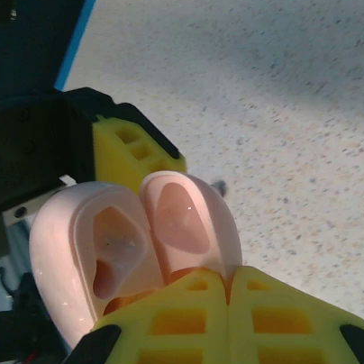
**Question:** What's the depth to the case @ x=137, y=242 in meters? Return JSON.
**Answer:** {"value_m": 0.09}

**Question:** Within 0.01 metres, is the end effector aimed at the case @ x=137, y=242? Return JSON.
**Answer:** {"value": false}

